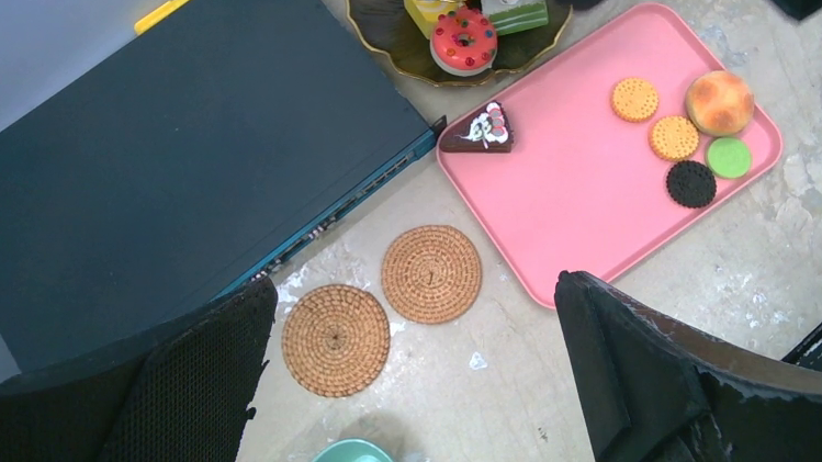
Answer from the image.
Which way is the cakes at pixel (464,36) from the fingertips, left or right, and how far? Report lengths in cm.
right: 2.5
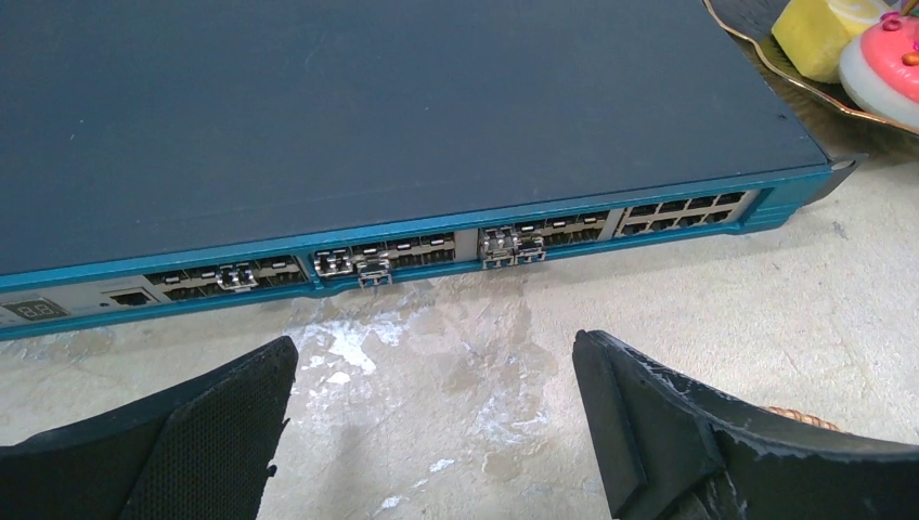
Which way is the blue network switch at pixel (380,120) from the fingertips, left or right, and how far? Report lengths in cm.
left: 3.1
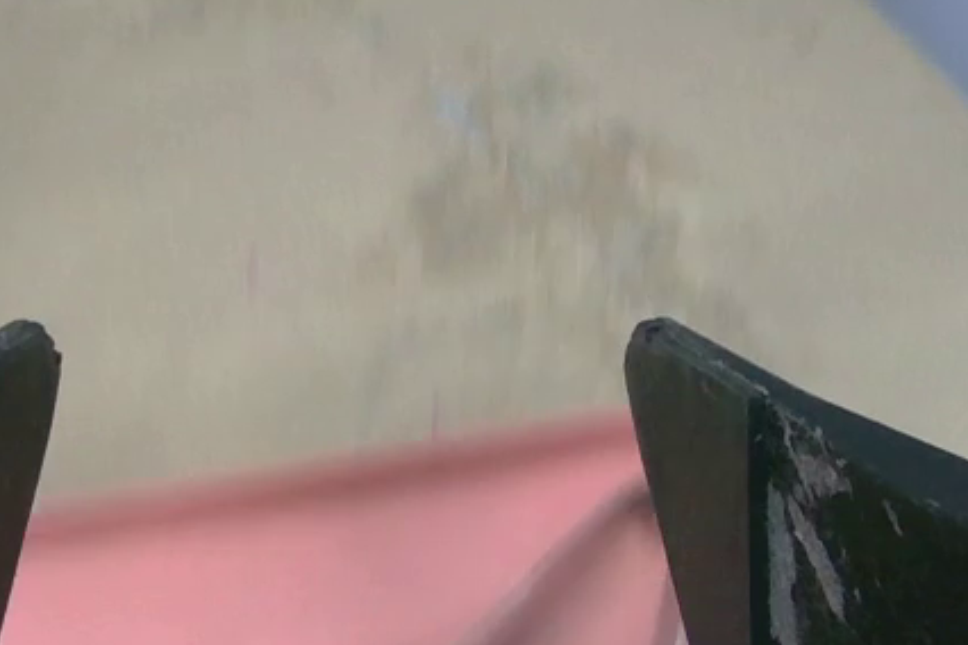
Which way is the pink tray at pixel (323,612) from the fingertips, left or right, and how far? Report lengths in cm.
left: 0.4
